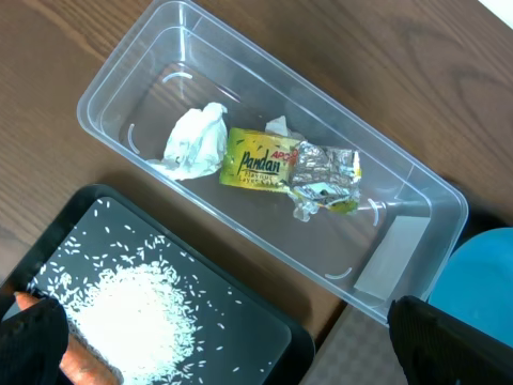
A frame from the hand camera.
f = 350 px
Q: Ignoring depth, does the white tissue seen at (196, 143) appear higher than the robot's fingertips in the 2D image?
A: yes
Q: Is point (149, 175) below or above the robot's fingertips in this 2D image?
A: above
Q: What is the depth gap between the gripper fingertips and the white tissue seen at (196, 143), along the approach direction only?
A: roughly 0.242 m
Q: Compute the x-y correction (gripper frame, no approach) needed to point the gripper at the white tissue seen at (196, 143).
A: 0.028 m to the left and 0.030 m down
